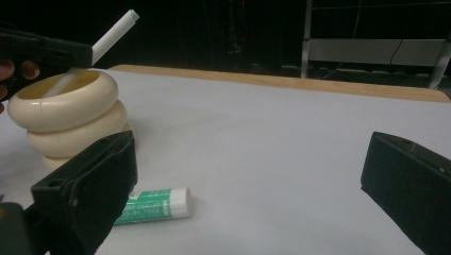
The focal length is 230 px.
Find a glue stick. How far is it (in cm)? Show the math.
Location: (154, 204)
Endpoints: (150, 190), (153, 220)
Span in the image = sqrt((153 - 150)**2 + (220 - 190)**2) = 30 px
Physical span ~ 2.5 cm
Distance = focal length * physical span / span in the image = 230 * 2.5 / 30 = 19.2 cm
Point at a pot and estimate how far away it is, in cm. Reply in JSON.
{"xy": [68, 120], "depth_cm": 21.8}
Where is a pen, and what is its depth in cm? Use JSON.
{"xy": [113, 33], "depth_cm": 24.9}
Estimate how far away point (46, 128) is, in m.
0.215
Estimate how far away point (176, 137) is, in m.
0.313
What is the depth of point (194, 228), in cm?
19.5
